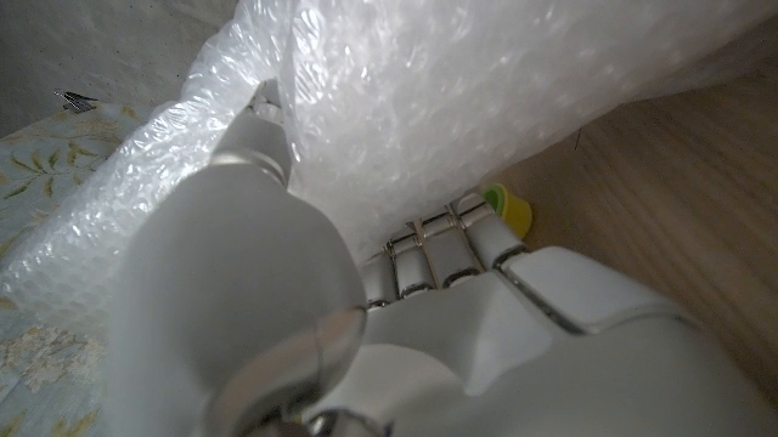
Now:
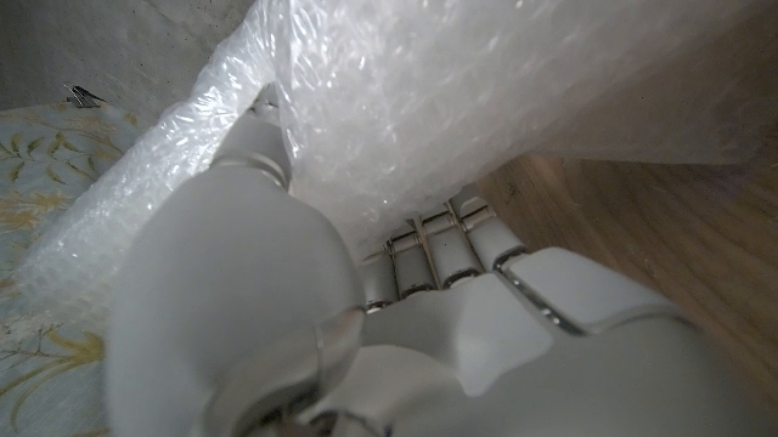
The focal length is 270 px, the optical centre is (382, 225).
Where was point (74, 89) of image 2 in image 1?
[66, 95]
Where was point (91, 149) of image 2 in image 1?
[105, 151]
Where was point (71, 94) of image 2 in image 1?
[65, 101]
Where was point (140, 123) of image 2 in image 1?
[139, 114]
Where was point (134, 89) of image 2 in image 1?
[120, 81]
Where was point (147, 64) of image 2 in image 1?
[123, 49]
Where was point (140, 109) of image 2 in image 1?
[133, 102]
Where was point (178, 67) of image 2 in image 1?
[153, 43]
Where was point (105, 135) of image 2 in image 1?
[111, 134]
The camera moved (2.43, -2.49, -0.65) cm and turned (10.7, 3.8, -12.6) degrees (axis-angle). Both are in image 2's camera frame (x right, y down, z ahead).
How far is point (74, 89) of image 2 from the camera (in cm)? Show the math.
Same point in image 1: (66, 95)
Lens distortion: small, but non-square pixels can throw off triangulation
Depth by eye ~ 72.8 cm
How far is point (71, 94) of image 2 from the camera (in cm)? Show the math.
Same point in image 1: (65, 101)
Lens distortion: small, but non-square pixels can throw off triangulation
Depth by eye ~ 71.2 cm
